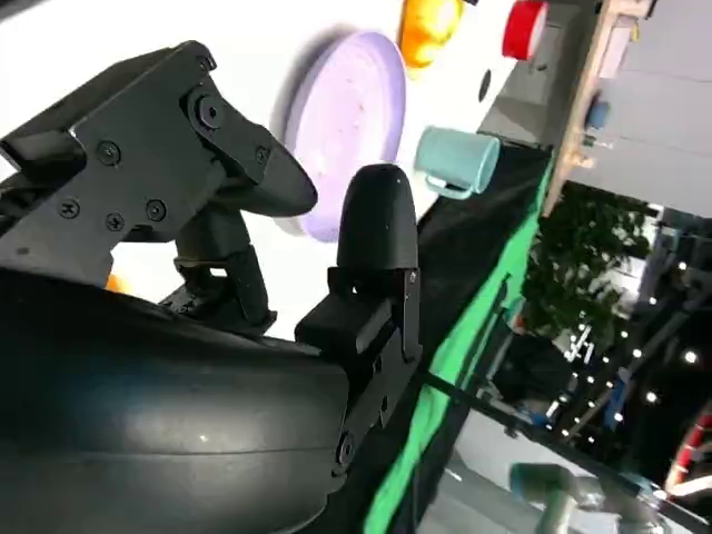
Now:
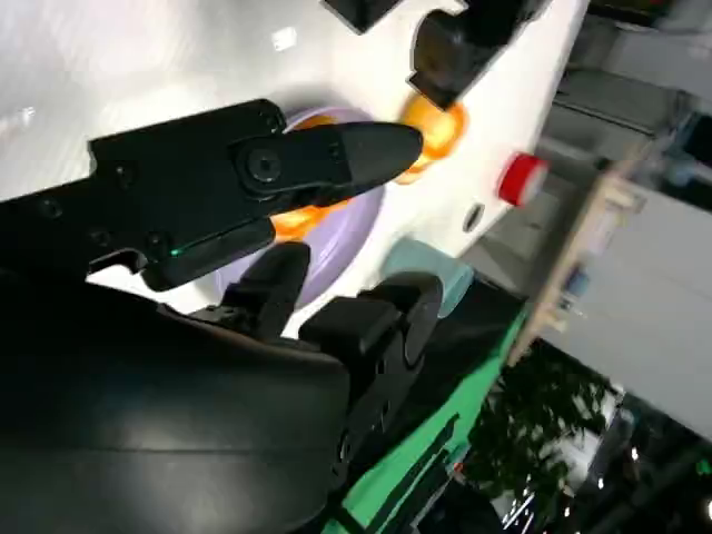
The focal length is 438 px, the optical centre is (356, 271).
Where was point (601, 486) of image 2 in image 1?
[653, 302]
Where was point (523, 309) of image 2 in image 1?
[550, 160]
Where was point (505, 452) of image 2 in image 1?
[556, 296]
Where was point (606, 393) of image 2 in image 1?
[646, 216]
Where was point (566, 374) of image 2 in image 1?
[602, 209]
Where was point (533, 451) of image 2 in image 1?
[583, 288]
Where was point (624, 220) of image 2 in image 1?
[635, 32]
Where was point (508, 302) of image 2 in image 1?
[534, 157]
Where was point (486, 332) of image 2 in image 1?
[518, 192]
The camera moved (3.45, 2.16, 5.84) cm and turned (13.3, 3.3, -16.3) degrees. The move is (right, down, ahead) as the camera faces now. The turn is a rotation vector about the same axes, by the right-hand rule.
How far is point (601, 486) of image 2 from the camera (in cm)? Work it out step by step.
Match in image 1: (653, 302)
Lens distortion: small
With the camera's turn undone = (653, 302) rotated by (-13.3, -3.3, 16.3) degrees = (600, 486)
Disparity in x = 600 − 601 = -1 px, too small to triangulate
Estimated depth ≈ 400.4 cm
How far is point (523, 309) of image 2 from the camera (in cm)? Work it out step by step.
Match in image 1: (550, 160)
Lens distortion: small
With the camera's turn undone = (550, 160) rotated by (-13.3, -3.3, 16.3) degrees = (526, 317)
Disparity in y = 317 − 309 = 8 px, too small to triangulate
Estimated depth ≈ 112.9 cm
